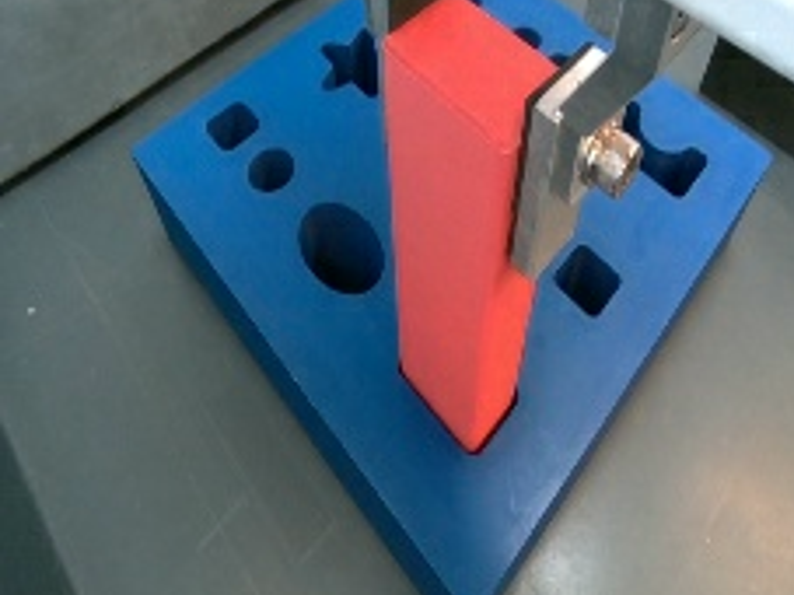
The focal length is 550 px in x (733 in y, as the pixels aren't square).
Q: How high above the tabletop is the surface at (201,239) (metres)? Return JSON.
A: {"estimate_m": 0.049}
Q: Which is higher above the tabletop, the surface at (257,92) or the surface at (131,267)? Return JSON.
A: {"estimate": "surface at (257,92)"}
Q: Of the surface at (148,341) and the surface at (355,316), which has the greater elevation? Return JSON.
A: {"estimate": "surface at (355,316)"}
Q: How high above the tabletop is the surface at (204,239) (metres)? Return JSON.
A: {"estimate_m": 0.049}
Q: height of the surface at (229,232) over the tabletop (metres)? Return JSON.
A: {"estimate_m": 0.049}
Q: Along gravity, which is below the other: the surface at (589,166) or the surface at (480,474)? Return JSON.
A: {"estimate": "surface at (480,474)"}
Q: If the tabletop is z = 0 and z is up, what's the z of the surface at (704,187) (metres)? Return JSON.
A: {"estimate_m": 0.049}
